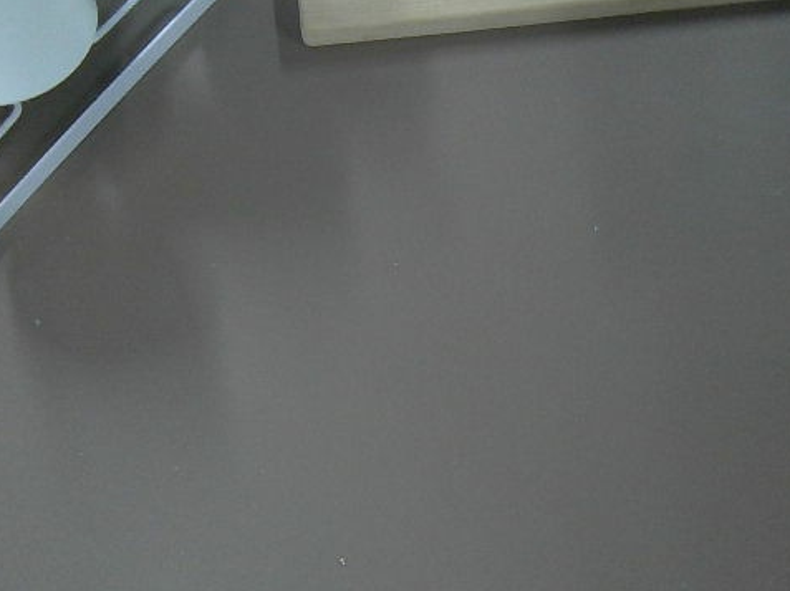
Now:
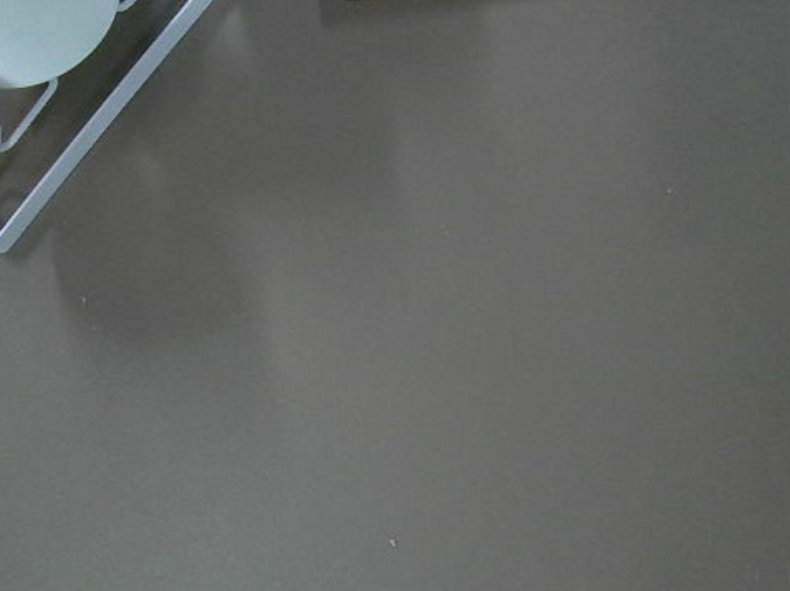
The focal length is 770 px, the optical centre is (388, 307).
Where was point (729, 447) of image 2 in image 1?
[656, 463]
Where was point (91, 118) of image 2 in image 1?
[54, 145]
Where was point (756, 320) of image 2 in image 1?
[677, 345]
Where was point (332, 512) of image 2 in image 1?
[282, 531]
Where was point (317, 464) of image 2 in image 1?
[268, 484]
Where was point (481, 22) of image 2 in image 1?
[429, 71]
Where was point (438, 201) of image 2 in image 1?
[388, 232]
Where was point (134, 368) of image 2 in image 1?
[87, 390]
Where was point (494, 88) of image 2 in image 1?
[441, 131]
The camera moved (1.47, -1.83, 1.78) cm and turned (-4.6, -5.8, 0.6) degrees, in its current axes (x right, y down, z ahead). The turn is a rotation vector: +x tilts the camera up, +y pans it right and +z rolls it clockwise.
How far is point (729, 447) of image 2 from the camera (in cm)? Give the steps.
Match in image 1: (656, 463)
Lens distortion: small
With the camera's turn undone = (656, 463) rotated by (4.6, 5.8, -0.6) degrees = (744, 401)
Shift in y = 401 - 447 = -46 px
Pixels from centre = 401 - 307 = 94 px
Depth = (focal length * move down - pixels from centre * move ahead) / shift = (770 * (-1.83) - 94 * 1.78) / (-46) = (-1409.1 - 167.32) / (-46) = -1576.42 / (-46) = 34.3 cm
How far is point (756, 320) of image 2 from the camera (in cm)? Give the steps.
Match in image 1: (677, 345)
Lens distortion: small
With the camera's turn undone = (677, 345) rotated by (4.6, 5.8, -0.6) degrees = (770, 280)
Shift in y = 280 - 320 = -40 px
Pixels from centre = 280 - 307 = -27 px
Depth = (focal length * move down - pixels from centre * move ahead) / shift = (770 * (-1.83) - (-27) * 1.78) / (-40) = (-1409.1 - (-48.06)) / (-40) = -1361.04 / (-40) = 34.0 cm
